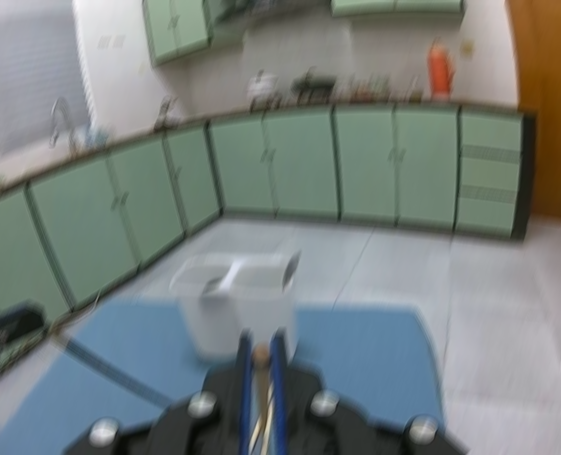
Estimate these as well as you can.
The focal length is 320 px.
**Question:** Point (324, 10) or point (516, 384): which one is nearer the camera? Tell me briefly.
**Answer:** Point (516, 384) is nearer.

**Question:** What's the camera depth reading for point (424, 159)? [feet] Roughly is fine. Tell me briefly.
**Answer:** Somewhere near 5 ft.

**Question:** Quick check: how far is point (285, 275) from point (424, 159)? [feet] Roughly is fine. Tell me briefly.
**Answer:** Around 5 ft.

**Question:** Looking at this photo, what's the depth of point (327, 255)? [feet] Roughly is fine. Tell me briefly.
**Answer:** Its depth is about 6 ft.

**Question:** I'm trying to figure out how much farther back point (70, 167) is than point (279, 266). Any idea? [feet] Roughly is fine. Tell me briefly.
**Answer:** 3 ft farther.

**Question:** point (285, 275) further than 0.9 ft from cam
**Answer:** Yep

